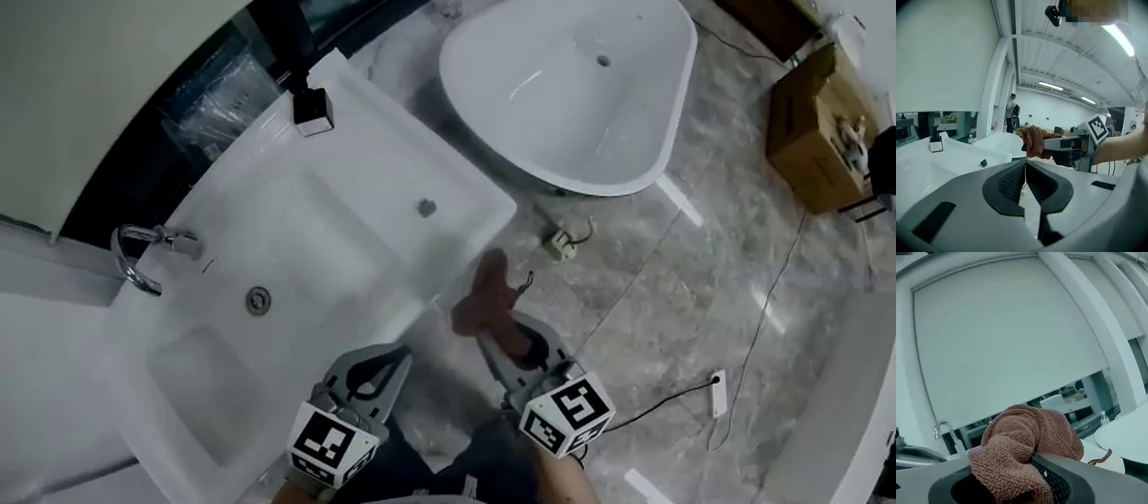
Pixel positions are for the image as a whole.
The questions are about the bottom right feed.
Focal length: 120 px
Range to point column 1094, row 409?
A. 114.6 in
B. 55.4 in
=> B
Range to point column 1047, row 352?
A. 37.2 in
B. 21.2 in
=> A
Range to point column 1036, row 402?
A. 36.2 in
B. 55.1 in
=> A
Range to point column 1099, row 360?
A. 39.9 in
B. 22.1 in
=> A
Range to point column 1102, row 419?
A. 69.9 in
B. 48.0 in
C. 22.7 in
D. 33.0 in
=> D
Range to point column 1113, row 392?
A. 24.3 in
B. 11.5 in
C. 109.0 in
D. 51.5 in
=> D
